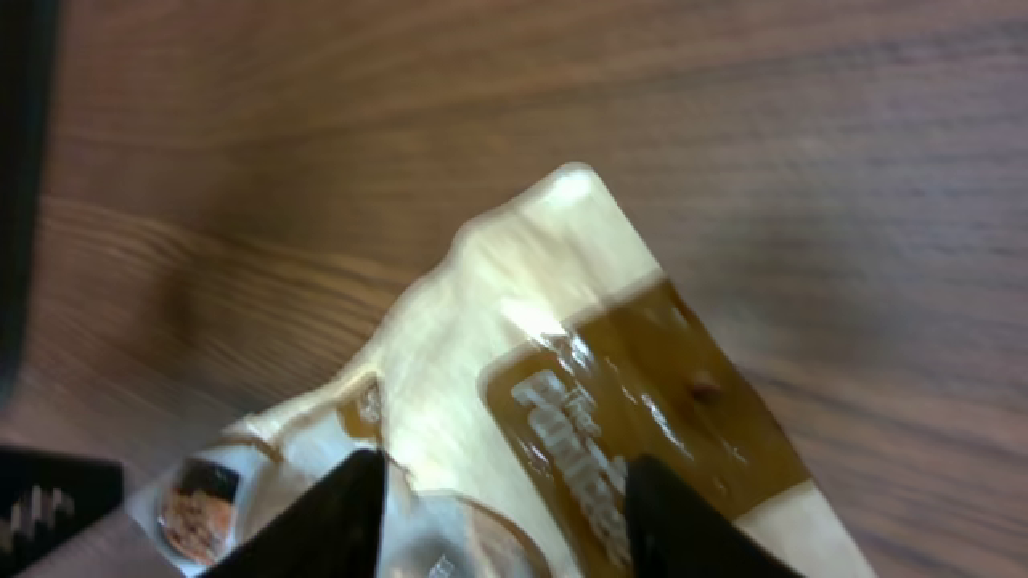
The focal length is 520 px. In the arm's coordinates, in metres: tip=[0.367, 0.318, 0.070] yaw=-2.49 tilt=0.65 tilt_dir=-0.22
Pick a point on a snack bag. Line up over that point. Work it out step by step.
Snack bag: at (543, 363)
Spot straight below the gripper: (612, 414)
Offset right in the picture ≈ -0.022 m
Offset up in the picture ≈ 0.014 m
Picture right, in the arm's axes = (cos(yaw), sin(yaw)) = (cos(-2.49), sin(-2.49)) = (-0.795, -0.606)
Picture up, in the arm's axes = (-sin(yaw), cos(yaw)) = (0.606, -0.795)
Move = offset right * picture right + offset up * picture up = -0.022 * (-0.795, -0.606) + 0.014 * (0.606, -0.795) = (0.026, 0.002) m
Goal = tip + move = (0.367, 0.318) + (0.026, 0.002) = (0.393, 0.320) m
Length of the move = sqrt(0.026^2 + 0.002^2) = 0.026 m
Lined up before the move (within 0.02 m)? 0.026 >= 0.02, so no
